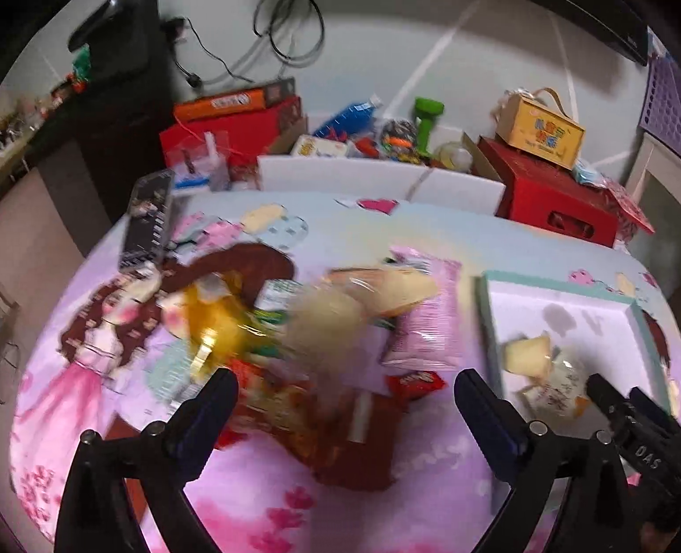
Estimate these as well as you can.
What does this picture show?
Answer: It shows a table with a pink and purple cartoon-print cover, with a pile of packaged snacks in the middle and a white tray with a green rim on the right.
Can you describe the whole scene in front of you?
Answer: Your black gripper is over a table with a colourful cartoon-print cover, where packets in yellow, red, pink and brown are heaped together, some of them blurred. On the right is a white tray with a pale green rim holding a couple of items. Along the back, against a pale wall, are red boxes, an open box of assorted items and a small yellow box with a handle.
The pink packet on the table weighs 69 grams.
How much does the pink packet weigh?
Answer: 69 grams
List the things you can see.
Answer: Snack packets, a white tray with a green rim, a dark remote-like device, red boxes, an open box of assorted items, a yellow box with a handle, cables and black gripper fingers.
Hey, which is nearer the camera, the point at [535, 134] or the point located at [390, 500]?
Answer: point located at [390, 500]
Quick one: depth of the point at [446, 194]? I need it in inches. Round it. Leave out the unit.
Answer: 16
